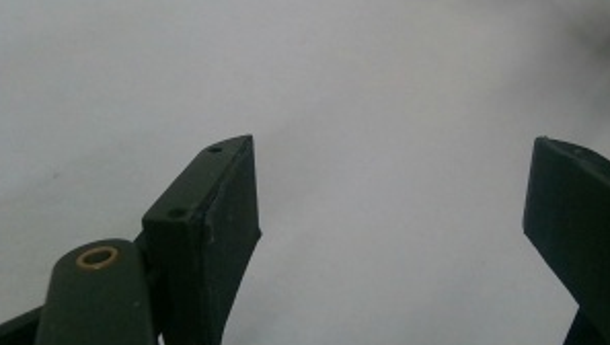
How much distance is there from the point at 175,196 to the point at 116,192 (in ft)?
0.298

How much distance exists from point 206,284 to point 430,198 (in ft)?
0.492

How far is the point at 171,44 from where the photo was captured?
19.4cm

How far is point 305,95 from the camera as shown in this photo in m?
0.205

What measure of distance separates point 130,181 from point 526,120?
217mm

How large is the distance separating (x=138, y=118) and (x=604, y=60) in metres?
0.330

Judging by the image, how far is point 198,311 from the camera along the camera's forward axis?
0.076 metres

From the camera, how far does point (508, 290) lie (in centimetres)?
19.8

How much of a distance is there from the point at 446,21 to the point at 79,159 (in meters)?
0.216

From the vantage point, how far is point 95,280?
2.68 inches

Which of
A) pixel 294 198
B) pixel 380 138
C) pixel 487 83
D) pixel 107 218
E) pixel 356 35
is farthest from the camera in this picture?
pixel 487 83

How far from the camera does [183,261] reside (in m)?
0.074

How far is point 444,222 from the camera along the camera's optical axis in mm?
202

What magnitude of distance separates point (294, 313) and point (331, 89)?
105 mm

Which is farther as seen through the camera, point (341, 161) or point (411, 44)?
point (411, 44)

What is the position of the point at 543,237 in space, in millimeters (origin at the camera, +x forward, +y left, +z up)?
(103, -58, -16)

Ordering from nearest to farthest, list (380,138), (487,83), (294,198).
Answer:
(294,198)
(380,138)
(487,83)

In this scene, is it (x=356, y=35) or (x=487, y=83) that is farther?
(x=487, y=83)

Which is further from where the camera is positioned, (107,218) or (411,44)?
(411,44)

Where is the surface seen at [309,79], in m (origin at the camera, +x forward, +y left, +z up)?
(0.211, -0.002, 0.044)

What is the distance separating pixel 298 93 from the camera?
20.5cm

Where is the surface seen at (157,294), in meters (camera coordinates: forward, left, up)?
(0.073, 0.023, -0.019)

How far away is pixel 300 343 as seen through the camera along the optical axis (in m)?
0.159
